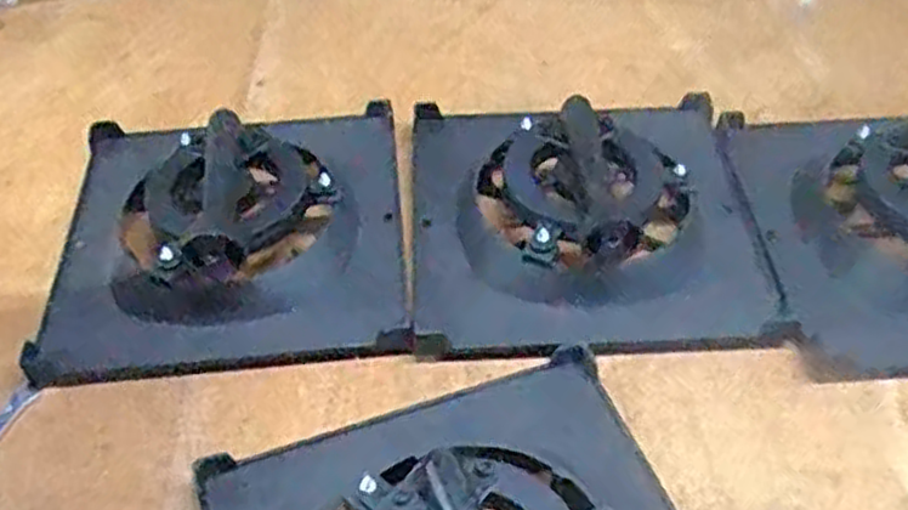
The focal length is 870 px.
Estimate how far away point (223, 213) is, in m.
0.706
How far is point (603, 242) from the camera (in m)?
0.717
